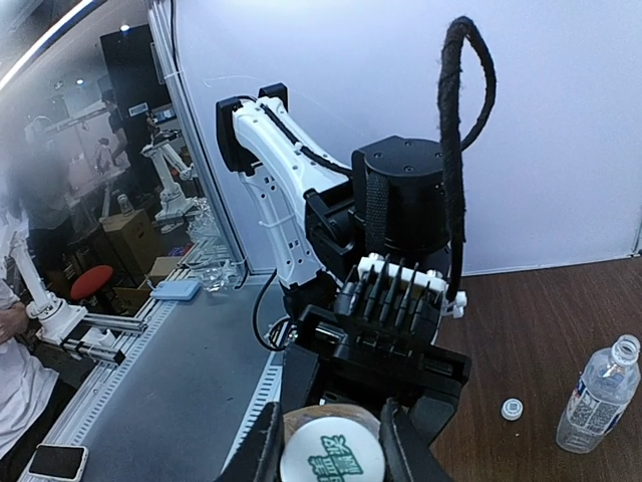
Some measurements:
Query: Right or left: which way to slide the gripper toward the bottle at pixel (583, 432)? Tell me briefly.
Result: Right, that's it.
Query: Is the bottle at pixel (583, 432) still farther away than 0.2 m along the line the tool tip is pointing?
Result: No.
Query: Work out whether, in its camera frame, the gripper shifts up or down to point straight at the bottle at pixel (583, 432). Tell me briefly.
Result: The gripper should go down.
